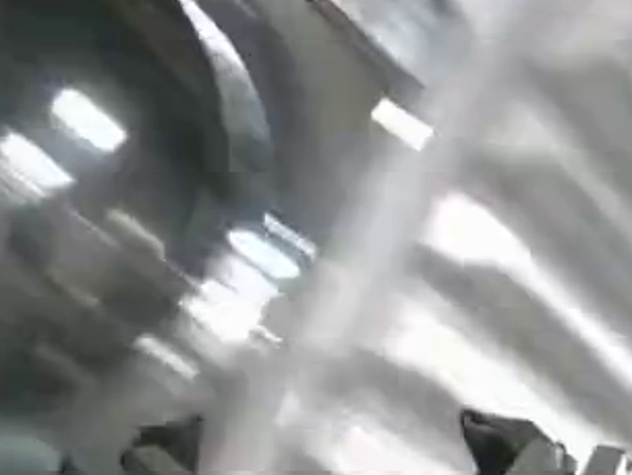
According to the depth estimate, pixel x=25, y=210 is 0.65 metres from the camera.
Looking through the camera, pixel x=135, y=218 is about 0.68 metres away.
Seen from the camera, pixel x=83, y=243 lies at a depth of 0.67 metres.
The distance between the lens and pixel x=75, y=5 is 0.65 metres.
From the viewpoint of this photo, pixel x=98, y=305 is 0.68 metres away.
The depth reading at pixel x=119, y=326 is 0.68 metres.
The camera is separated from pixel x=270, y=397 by 0.74 metres.
